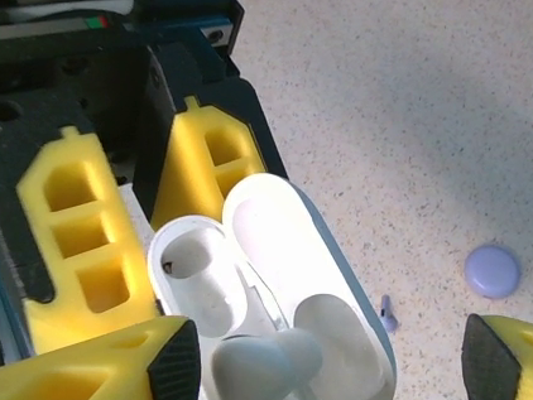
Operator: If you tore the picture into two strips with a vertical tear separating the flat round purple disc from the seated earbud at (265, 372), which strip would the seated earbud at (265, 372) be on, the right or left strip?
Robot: left
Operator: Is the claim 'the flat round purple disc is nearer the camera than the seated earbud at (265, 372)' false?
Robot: yes
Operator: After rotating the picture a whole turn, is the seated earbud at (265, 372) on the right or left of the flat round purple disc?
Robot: left
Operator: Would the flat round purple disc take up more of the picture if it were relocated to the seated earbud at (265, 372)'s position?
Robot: yes
